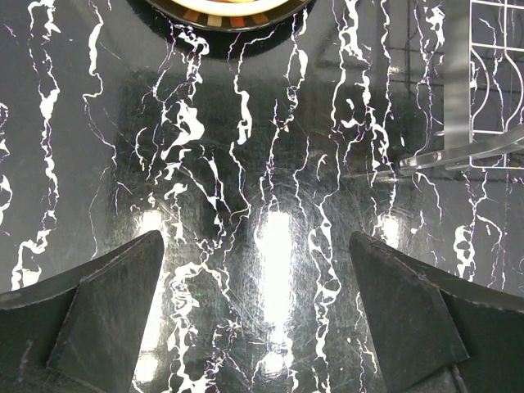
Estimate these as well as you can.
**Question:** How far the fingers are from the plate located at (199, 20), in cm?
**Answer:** 22.6

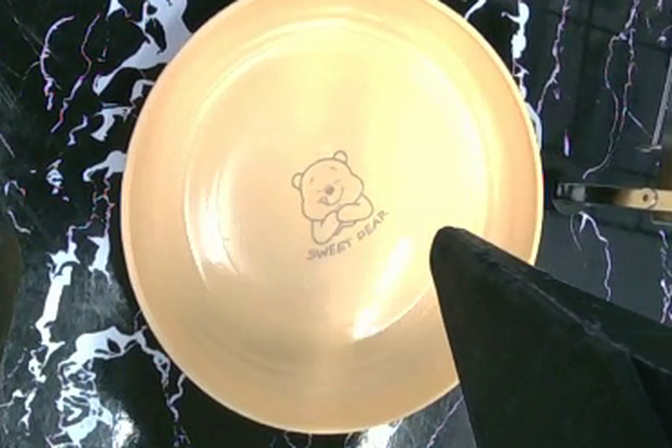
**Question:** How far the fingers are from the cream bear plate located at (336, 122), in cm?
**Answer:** 18.7

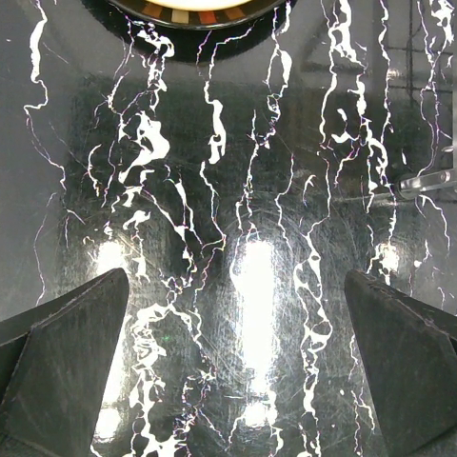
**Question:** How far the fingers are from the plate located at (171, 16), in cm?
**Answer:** 22.4

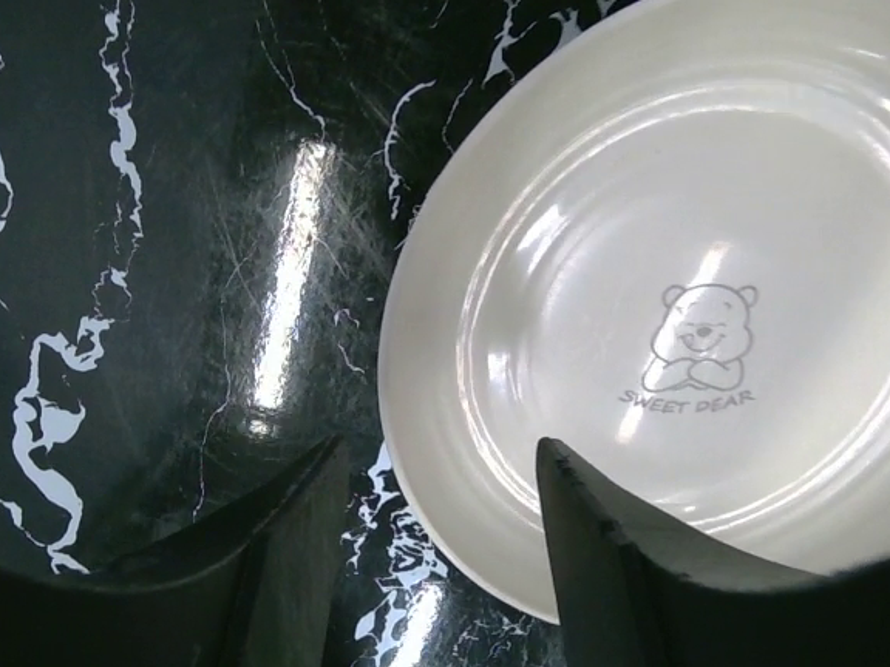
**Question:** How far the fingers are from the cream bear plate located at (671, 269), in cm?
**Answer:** 8.8

